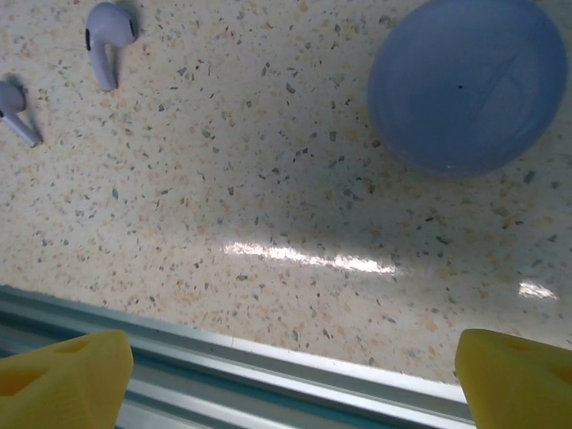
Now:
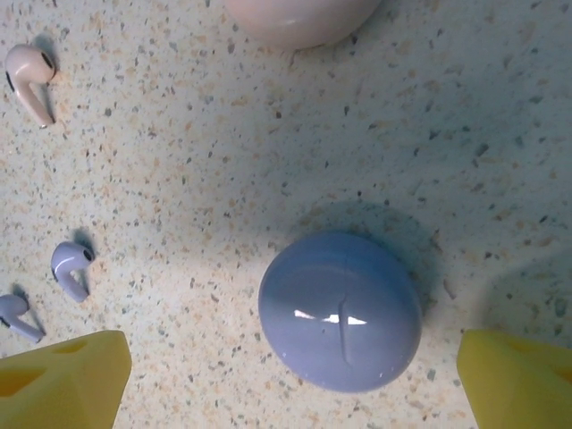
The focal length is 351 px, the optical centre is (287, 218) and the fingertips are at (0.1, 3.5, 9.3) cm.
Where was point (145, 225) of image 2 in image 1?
out of view
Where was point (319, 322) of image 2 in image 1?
[458, 76]
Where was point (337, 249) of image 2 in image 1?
out of view
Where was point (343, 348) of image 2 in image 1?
[479, 110]
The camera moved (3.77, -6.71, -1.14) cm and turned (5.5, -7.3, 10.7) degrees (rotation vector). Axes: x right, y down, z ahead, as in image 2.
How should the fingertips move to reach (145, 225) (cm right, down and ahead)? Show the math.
In image 1: out of view, so can't triangulate
Depth by eye ≈ 14.7 cm
Right of the camera = (x − centre x) × depth / focal length = (145 − 287) × 14.7 / 351 = -5.9 cm
Down from the camera = (y − centre y) × depth / focal length = (225 − 218) × 14.7 / 351 = 0.3 cm
Offset = (right, down, depth) − fingertips = (-5.9, 0.3, 14.7) − (0.1, 3.5, 9.3) = (-6.0, -3.2, 5.4) cm
Between the fingers? no
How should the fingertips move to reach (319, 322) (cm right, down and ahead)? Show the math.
In image 1: (458, 76)
Lens distortion: small
Without the rotation = (458, 76) rotated by (-5.5, 7.3, -10.7) degrees = (481, 72)
Shift in y = 72 − 322 = -250 px
Pixels from centre = 72 − 218 = -146 px
Depth = (focal length × move down − pixels from centre × move ahead) / shift = (351 × (-6.71) − (-146) × (-1.14)) / (-250) = (-2355.21 − 166.44) / (-250) = -2521.65 / (-250) = 10.1 cm
Right of the camera = (x − centre x) × depth / focal length = (319 − 287) × 10.1 / 351 = 0.9 cm
Down from the camera = (y − centre y) × depth / focal length = (322 − 218) × 10.1 / 351 = 3.0 cm
Offset = (right, down, depth) − fingertips = (0.9, 3.0, 10.1) − (0.1, 3.5, 9.3) = (0.8, -0.5, 0.8) cm
Between the fingers? maybe
